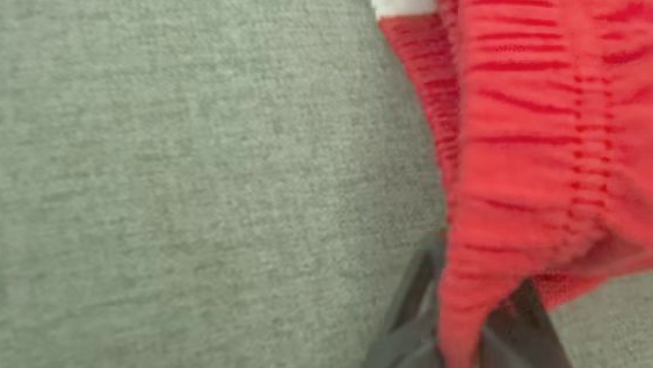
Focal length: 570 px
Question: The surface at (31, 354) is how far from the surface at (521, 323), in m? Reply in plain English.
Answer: The surface at (521, 323) and the surface at (31, 354) sit about 0.072m from each other.

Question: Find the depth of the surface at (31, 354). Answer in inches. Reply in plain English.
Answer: The depth of the surface at (31, 354) is 3.7in.

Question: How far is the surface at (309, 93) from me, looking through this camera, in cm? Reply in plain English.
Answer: The surface at (309, 93) appears at a camera distance of 11.3cm.

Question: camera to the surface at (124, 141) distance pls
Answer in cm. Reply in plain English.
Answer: The surface at (124, 141) appears at a camera distance of 10.6cm.

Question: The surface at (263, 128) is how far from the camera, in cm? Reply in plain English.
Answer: Measured from the camera, the surface at (263, 128) is 10.9cm away.

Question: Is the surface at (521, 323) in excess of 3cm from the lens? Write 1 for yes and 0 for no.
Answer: 1

